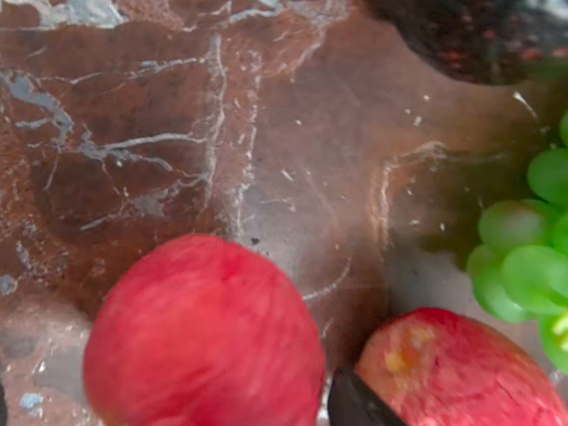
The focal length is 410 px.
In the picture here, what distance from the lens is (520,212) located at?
157 millimetres

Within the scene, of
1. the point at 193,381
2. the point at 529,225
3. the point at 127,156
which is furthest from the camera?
the point at 529,225

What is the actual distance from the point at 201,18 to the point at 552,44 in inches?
3.01

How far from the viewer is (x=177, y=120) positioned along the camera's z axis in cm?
11.2

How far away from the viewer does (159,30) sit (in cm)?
10.1

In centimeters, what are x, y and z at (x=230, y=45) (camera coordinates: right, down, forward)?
(-1.5, -4.4, 11.3)

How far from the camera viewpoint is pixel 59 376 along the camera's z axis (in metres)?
0.118

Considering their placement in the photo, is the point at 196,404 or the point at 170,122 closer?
the point at 196,404

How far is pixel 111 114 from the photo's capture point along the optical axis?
102 millimetres

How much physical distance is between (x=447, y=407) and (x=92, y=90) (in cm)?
12.6

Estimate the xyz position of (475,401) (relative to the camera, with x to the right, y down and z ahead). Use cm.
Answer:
(4.8, 4.6, 13.7)

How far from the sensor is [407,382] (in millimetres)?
143

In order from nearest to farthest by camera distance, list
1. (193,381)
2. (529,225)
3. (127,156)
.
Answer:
(193,381), (127,156), (529,225)

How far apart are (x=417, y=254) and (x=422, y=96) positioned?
0.055 m

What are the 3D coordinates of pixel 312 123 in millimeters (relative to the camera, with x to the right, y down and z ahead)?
(8, -27, 135)

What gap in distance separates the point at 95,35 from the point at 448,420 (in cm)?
13.5

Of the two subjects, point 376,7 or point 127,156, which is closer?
point 127,156

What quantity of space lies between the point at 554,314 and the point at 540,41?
0.076 m

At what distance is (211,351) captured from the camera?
0.291ft

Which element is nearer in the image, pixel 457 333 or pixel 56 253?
pixel 56 253

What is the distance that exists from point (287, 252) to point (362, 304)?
0.040m

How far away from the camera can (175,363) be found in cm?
8.6

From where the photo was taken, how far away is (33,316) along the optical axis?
10.8 cm
